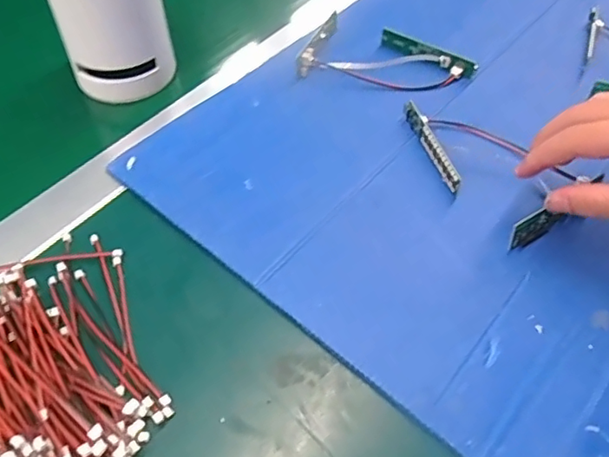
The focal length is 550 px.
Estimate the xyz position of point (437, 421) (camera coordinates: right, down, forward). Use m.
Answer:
(0.068, 0.099, 0.283)

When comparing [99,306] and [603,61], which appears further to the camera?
[603,61]

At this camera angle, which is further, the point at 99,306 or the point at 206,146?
the point at 206,146

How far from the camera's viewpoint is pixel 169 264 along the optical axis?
0.34m

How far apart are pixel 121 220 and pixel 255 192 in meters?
0.09

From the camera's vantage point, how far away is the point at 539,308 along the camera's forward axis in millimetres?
322

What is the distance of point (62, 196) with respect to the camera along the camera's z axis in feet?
1.23

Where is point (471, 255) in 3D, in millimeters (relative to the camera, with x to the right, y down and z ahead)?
(104, 17, 343)

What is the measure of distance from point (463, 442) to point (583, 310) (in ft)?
0.37

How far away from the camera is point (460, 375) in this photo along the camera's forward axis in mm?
296

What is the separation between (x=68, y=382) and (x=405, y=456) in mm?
172

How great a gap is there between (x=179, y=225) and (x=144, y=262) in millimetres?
32

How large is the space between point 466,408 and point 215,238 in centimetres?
17.6

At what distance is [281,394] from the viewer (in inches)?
11.61

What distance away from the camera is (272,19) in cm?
125.9

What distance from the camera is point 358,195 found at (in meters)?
0.37

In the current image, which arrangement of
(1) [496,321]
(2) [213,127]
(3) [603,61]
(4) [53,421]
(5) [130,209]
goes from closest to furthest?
(4) [53,421] → (1) [496,321] → (5) [130,209] → (2) [213,127] → (3) [603,61]

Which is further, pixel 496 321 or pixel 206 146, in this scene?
pixel 206 146

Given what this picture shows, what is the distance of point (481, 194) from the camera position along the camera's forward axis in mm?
371

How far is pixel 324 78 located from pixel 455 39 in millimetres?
122

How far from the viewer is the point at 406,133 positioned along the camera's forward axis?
0.41 m

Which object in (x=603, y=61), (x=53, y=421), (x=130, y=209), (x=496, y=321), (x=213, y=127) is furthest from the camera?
(x=603, y=61)

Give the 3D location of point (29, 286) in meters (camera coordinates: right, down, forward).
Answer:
(-0.154, 0.033, 0.311)
